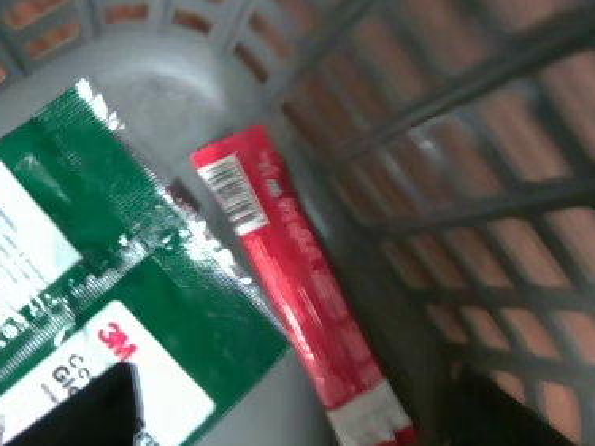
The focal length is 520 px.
Any idea how far the red stick packet seen at 292,296 is from the surface at 88,219, in centimetres? No need to be exact. Just the number.
9
What depth does the camera see the surface at 329,310 at, in centimetres? No need to be exact. Just the number.
23
What's the depth of the red stick packet seen at 292,296 in this frame, in centimetres? No need to be exact. Just the number.
22
Tell which is farther away: the surface at 32,132 or the surface at 430,100.
surface at 32,132
What is the depth value of the surface at 146,213, in centimetres? No need to be exact. Just the number.
21
What's the distance to the surface at 97,276 from the camera position, in centimetres? No need to be exact. Just the number.
20
